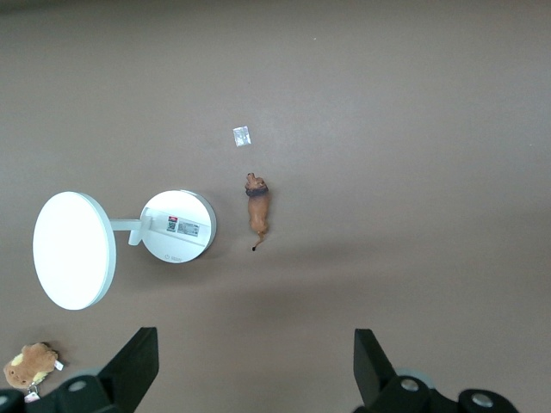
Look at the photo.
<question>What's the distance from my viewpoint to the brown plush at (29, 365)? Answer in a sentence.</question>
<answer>The camera's distance to the brown plush at (29, 365) comes out to 561mm.</answer>
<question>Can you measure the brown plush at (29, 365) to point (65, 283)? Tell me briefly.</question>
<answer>Straight-line distance, the brown plush at (29, 365) to point (65, 283): 359mm.</answer>
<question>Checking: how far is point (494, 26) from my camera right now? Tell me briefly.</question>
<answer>Looking through the camera, point (494, 26) is about 518mm away.</answer>
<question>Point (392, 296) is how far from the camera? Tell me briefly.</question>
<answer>The z-distance from the camera to point (392, 296) is 562mm.</answer>
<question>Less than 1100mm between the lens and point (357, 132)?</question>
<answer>yes</answer>
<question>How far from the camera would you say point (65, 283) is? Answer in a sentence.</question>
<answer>Seen from the camera, point (65, 283) lies at a depth of 335mm.</answer>
